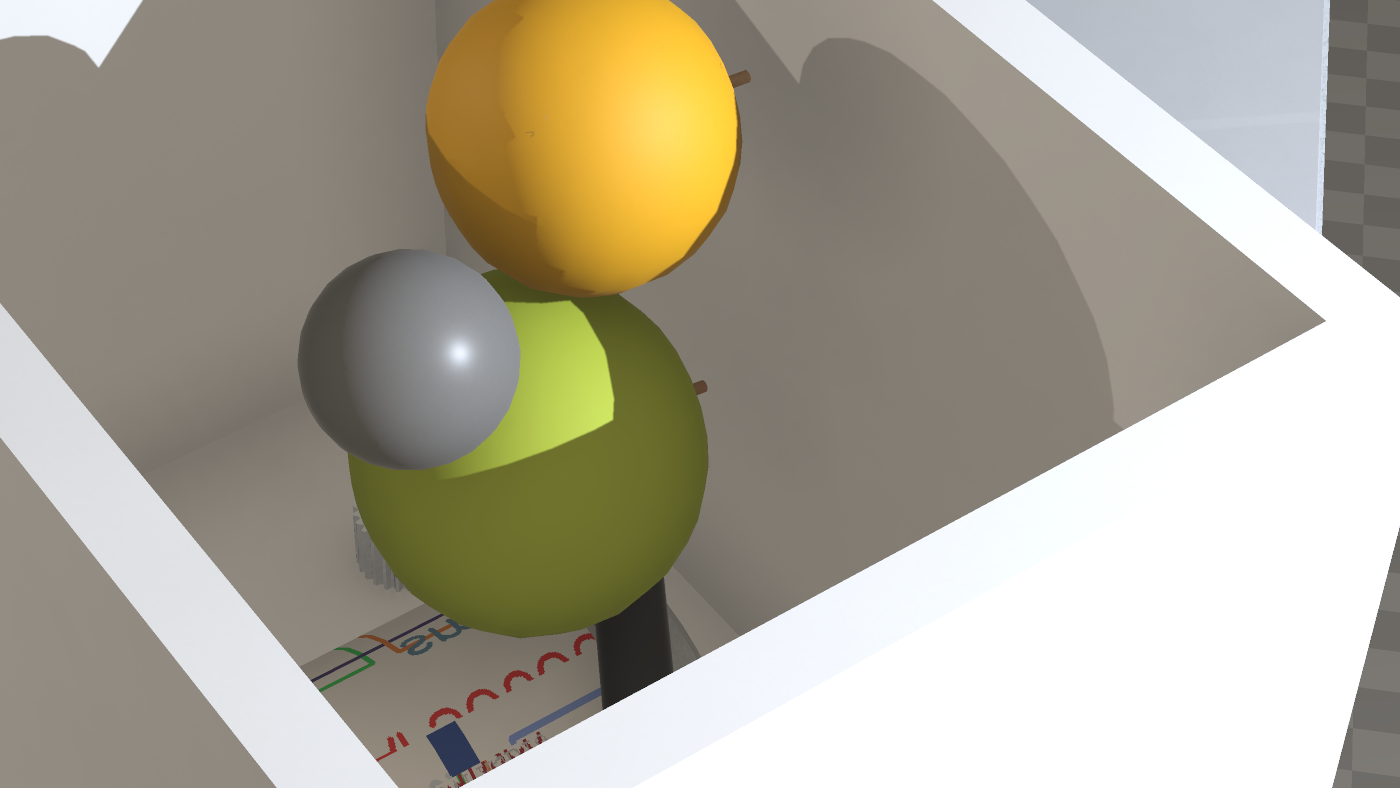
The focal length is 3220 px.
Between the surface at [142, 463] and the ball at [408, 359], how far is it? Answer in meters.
0.241

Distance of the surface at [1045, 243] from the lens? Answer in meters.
0.576

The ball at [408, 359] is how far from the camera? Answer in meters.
0.559

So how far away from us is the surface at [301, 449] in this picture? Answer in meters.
0.793

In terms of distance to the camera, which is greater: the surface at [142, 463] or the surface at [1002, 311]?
surface at [142, 463]

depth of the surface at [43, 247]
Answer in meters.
0.720

